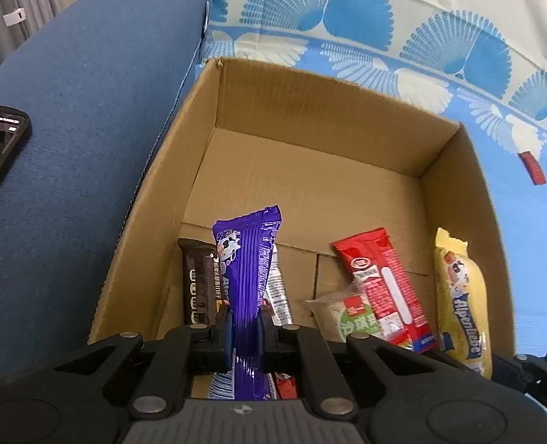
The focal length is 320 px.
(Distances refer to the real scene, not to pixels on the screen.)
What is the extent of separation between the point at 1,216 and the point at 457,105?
67.4cm

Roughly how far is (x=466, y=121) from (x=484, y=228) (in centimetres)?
36.7

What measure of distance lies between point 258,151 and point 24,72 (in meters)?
0.254

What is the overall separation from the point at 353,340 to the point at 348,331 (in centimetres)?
15.1

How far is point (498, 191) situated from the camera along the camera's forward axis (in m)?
0.425

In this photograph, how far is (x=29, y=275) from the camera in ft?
0.474

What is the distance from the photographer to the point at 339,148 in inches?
13.81

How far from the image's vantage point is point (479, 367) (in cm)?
12.7

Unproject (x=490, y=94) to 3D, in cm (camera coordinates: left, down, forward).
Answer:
(-47.0, -27.5, 52.6)

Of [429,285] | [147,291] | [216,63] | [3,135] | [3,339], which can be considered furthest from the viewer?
[429,285]

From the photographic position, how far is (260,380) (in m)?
0.123

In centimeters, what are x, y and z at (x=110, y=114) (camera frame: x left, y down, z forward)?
(12.8, -8.8, 22.0)

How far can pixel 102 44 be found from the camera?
23.6 centimetres

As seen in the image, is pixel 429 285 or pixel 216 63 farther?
pixel 429 285

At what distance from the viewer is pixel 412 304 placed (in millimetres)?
271

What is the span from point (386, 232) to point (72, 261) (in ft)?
0.944

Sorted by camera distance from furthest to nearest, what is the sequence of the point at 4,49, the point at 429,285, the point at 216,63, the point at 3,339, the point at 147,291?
the point at 4,49, the point at 429,285, the point at 216,63, the point at 147,291, the point at 3,339

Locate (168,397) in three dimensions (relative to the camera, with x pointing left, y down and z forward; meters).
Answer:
(0.022, 0.037, 0.057)

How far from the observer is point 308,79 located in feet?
0.924

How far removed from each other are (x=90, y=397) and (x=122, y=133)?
0.228m

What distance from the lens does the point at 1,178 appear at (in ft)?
0.460

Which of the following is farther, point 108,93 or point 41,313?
point 108,93
